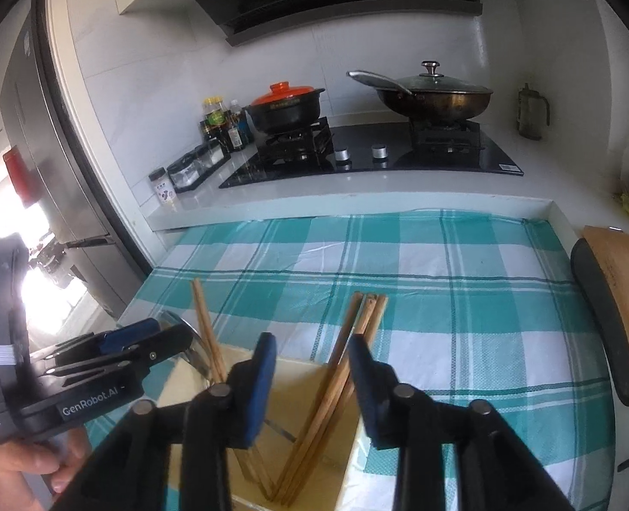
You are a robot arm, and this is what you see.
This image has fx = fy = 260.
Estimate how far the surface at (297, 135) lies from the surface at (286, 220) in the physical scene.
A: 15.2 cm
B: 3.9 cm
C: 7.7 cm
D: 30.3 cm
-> D
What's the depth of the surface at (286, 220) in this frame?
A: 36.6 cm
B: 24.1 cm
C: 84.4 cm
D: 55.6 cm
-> D
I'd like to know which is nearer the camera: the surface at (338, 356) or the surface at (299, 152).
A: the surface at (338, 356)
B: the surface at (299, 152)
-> A
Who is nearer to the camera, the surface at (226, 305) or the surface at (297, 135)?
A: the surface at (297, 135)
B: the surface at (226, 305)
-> B
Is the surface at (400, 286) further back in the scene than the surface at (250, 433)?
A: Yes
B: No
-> A
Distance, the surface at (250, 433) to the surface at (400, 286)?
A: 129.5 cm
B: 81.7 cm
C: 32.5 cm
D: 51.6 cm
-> C
